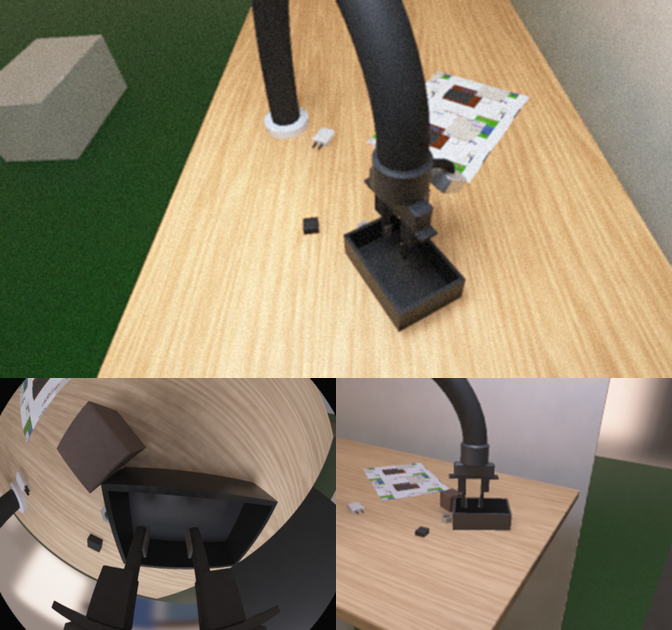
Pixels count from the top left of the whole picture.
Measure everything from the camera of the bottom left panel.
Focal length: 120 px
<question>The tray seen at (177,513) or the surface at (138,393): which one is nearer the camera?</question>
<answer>surface at (138,393)</answer>
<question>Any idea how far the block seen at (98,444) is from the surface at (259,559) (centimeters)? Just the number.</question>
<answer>63</answer>
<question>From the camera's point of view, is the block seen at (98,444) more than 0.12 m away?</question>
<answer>no</answer>
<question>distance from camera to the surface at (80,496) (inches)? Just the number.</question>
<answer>5</answer>
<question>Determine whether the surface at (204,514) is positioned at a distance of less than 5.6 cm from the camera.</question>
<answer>no</answer>
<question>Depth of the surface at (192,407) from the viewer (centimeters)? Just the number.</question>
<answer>8</answer>
